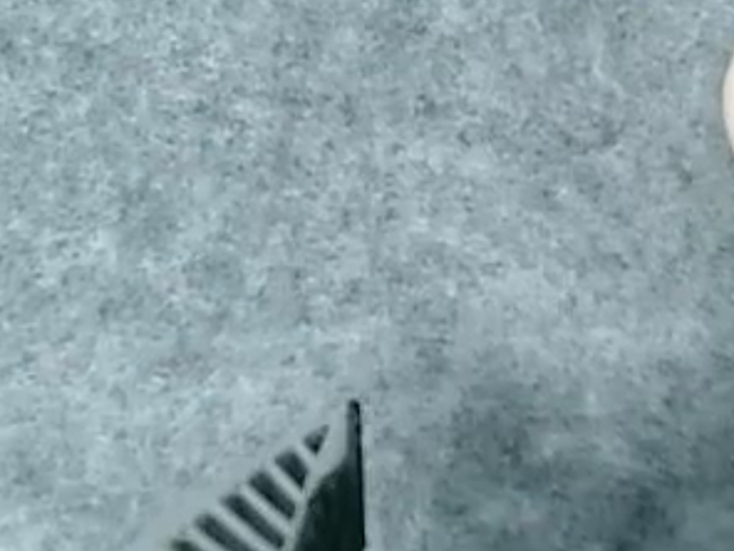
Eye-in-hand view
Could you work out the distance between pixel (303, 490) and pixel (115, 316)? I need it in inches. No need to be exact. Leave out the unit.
2
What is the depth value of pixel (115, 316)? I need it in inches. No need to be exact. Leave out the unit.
6
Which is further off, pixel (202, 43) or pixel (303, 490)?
pixel (202, 43)
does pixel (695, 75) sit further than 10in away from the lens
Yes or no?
no
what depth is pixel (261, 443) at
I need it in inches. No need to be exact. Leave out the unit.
6
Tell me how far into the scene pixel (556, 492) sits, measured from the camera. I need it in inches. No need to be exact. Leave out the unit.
5
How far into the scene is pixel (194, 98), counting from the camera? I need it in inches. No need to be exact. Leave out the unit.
6
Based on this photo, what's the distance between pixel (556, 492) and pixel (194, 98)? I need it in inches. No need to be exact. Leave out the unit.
3
